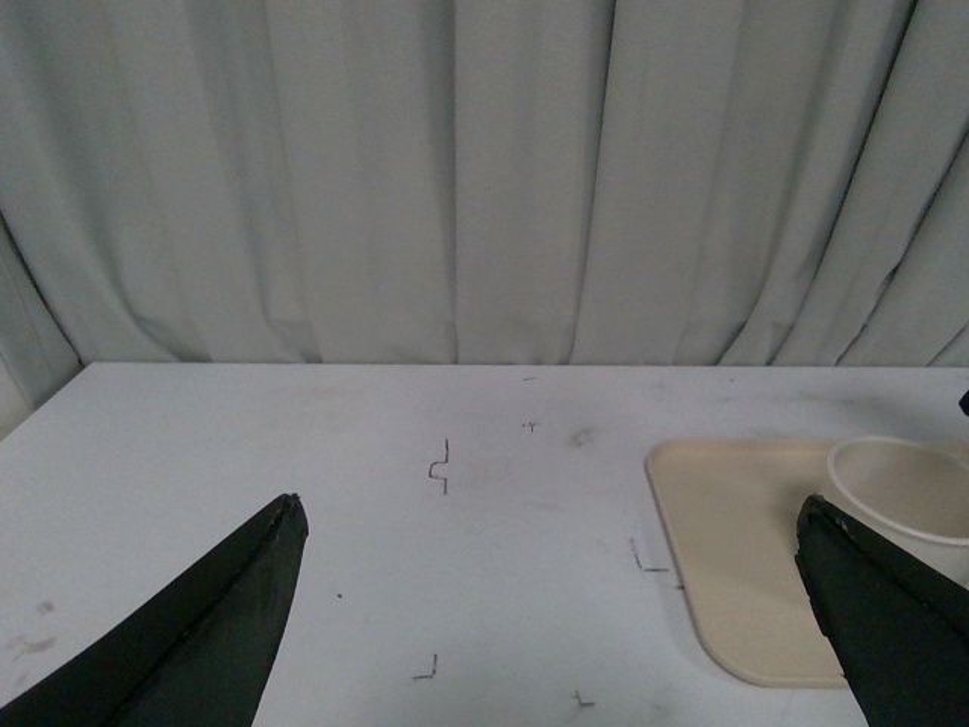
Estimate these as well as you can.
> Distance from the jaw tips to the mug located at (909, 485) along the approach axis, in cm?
21.7 centimeters
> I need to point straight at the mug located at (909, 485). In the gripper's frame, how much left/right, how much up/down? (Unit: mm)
right by 263 millimeters; down by 184 millimeters
